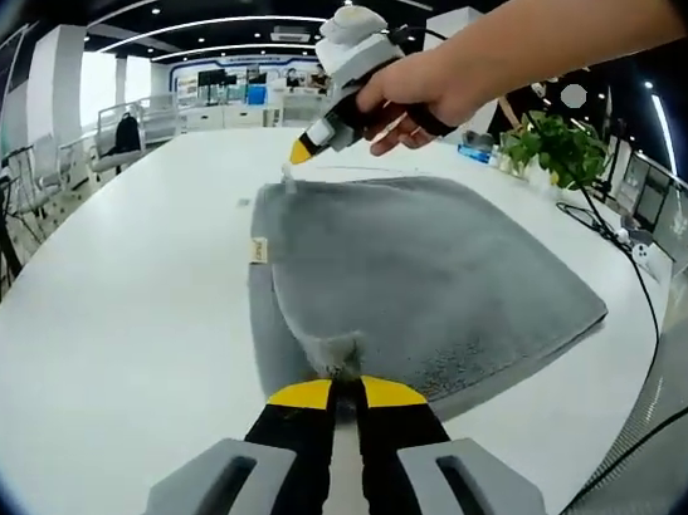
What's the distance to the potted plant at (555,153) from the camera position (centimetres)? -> about 58.0 centimetres
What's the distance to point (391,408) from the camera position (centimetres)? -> about 8.2 centimetres
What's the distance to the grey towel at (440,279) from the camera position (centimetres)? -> about 22.5 centimetres
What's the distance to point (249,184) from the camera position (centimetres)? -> about 38.2 centimetres
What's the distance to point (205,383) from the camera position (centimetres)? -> about 12.4 centimetres
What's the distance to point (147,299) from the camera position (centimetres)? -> about 16.6 centimetres
